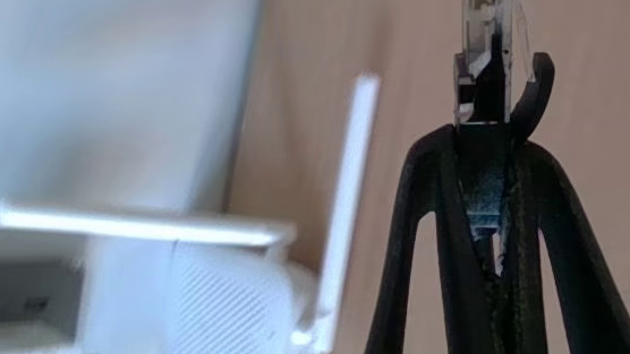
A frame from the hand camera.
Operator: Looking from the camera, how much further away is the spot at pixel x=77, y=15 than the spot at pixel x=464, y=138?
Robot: 13.1 inches
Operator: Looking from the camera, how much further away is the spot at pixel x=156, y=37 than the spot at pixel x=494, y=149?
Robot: 14.5 inches
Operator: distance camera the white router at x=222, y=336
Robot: 19.5 inches
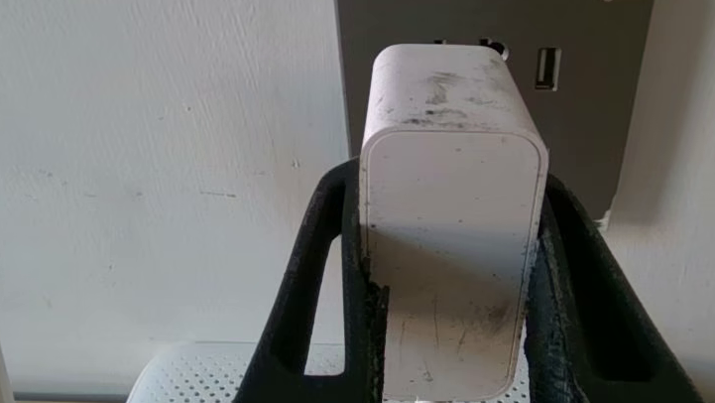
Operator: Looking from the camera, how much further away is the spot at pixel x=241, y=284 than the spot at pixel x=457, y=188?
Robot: 5.9 inches
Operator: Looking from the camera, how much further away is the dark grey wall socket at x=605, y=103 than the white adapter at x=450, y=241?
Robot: 3.3 inches
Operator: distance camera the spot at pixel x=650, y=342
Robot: 3.3 inches
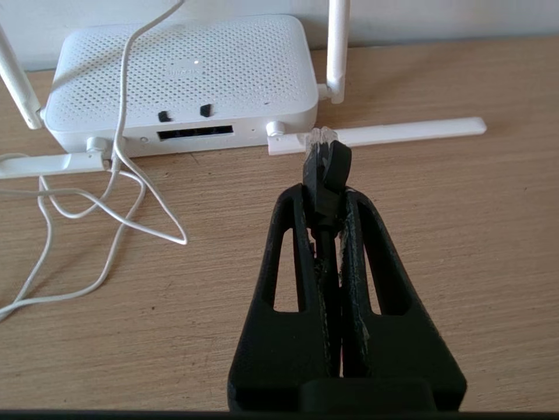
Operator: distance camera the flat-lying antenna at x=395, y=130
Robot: 11.0 inches
